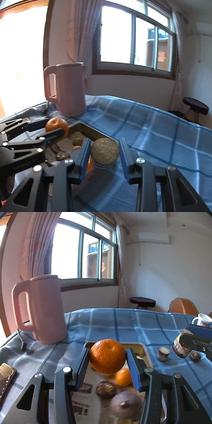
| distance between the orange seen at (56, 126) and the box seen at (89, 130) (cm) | 14.8 |
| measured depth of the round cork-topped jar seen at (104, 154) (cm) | 10.6 |
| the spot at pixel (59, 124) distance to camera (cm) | 17.8 |
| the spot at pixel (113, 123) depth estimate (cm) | 40.5 |
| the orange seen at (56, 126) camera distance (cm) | 17.4 |
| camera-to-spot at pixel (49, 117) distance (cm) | 41.9 |
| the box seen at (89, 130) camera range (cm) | 31.0 |
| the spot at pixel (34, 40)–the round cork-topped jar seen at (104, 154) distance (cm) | 129.6 |
